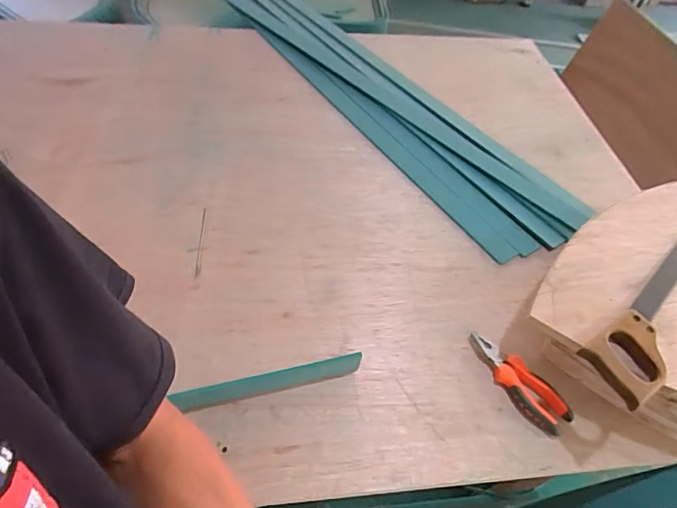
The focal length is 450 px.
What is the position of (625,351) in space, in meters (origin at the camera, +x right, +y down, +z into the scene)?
(0.369, 0.125, 0.575)

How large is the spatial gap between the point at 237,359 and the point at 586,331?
49.1cm

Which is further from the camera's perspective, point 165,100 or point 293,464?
point 165,100

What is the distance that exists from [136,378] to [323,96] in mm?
946

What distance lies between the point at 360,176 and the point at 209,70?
0.508 m

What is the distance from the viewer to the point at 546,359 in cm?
71.0

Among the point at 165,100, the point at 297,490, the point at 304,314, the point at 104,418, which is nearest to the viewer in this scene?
the point at 104,418

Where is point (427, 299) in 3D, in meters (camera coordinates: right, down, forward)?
(0.151, 0.076, 0.763)

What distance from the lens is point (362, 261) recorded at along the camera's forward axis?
0.801 metres

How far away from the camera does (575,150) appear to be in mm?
1011

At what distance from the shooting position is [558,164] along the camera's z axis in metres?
0.994

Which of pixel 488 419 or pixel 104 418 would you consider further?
pixel 488 419

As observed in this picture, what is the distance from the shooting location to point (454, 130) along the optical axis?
1008 mm

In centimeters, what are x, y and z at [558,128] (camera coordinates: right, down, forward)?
(51.9, -29.6, 104.1)

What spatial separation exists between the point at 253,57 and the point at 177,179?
454 millimetres

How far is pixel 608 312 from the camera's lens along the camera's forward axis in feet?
2.021

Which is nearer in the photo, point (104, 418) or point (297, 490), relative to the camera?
point (104, 418)

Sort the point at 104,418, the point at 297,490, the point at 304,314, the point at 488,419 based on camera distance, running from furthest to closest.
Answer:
the point at 304,314 → the point at 488,419 → the point at 297,490 → the point at 104,418

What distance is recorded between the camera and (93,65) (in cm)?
110.1

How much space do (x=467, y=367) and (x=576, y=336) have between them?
0.168 metres

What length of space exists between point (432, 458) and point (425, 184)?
52.7 cm

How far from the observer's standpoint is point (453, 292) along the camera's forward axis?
77.5 cm

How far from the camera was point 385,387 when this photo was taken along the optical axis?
2.202 feet
